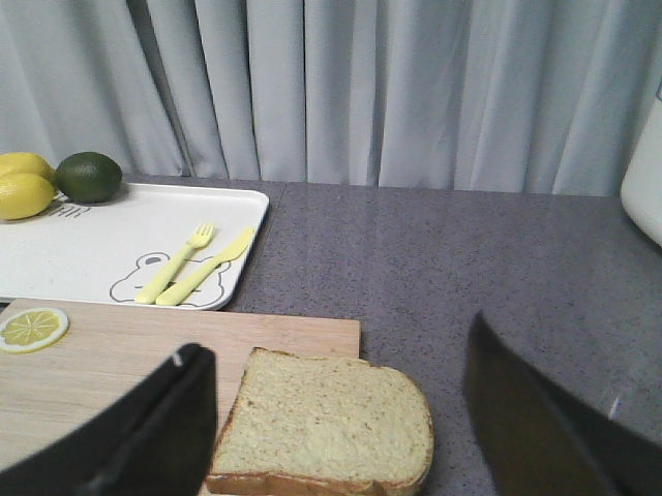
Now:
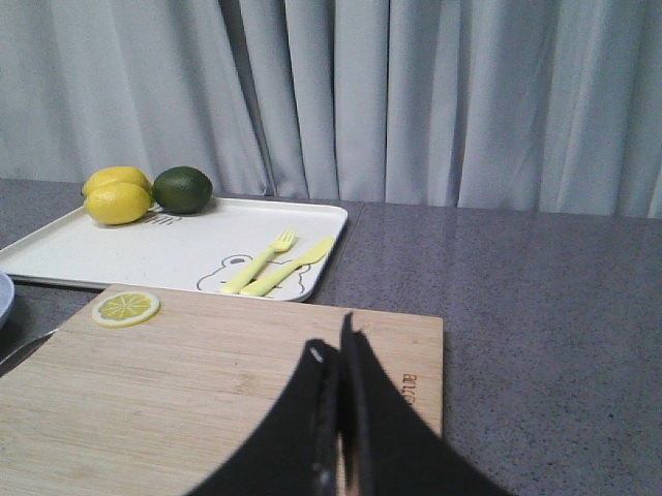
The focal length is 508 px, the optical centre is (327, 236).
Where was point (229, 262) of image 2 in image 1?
[144, 263]
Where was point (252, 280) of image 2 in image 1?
[170, 284]
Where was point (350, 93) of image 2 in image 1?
[266, 72]
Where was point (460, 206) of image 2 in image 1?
[381, 185]
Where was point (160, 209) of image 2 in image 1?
[66, 198]
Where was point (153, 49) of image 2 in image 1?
[44, 19]
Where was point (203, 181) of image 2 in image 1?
[111, 168]
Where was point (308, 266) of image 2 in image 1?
[228, 263]
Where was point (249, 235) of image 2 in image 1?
[166, 227]
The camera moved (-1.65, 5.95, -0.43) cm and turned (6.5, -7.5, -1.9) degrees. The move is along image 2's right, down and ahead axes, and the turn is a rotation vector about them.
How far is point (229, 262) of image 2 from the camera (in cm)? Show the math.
Same point in image 1: (144, 263)
Lens distortion: small
Corrected for the turn = (144, 263) rotated by (-6.5, 7.5, 1.9) degrees = (213, 314)
Disparity in y = 314 - 262 = 52 px
Pixels from centre = 314 - 236 = 78 px
Depth = (focal length · move down - pixels from centre · move ahead) / disparity = (508 · 5.95 - 78 · (-0.43)) / 52 = (3022.6 - (-33.54)) / 52 = 3056.14 / 52 = 58.8 cm
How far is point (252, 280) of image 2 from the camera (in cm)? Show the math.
Same point in image 1: (170, 284)
Lens distortion: small
Corrected for the turn = (170, 284) rotated by (-6.5, 7.5, 1.9) degrees = (236, 337)
Disparity in y = 337 - 280 = 57 px
Pixels from centre = 337 - 236 = 101 px
Depth = (focal length · move down - pixels from centre · move ahead) / disparity = (508 · 5.95 - 101 · (-0.43)) / 57 = (3022.6 - (-43.43)) / 57 = 3066.03 / 57 = 53.8 cm
